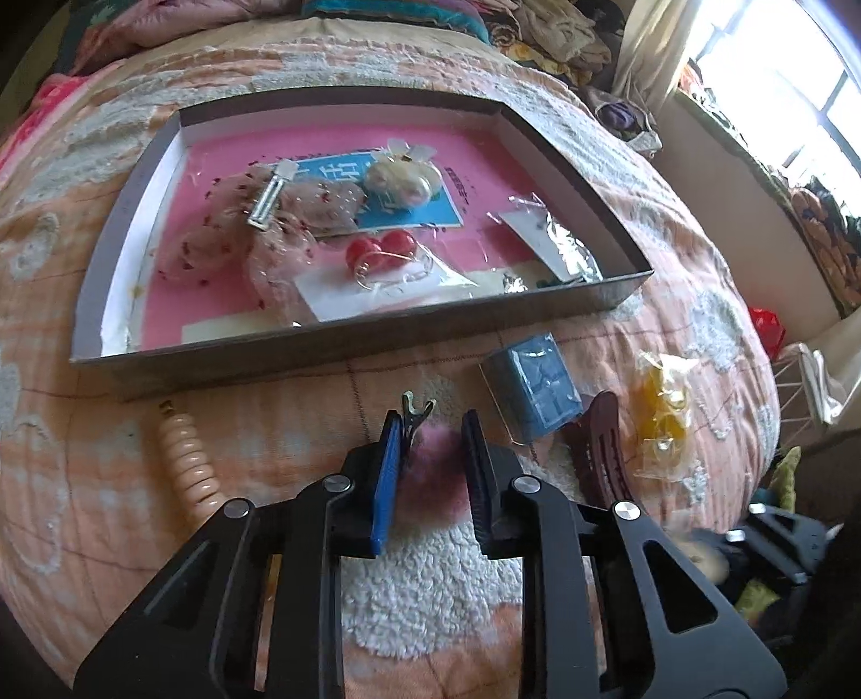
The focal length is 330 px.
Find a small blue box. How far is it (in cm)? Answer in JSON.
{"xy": [527, 377], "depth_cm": 13.3}
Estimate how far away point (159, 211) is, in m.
0.147
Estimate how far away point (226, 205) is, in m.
0.129
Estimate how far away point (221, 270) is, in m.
0.131
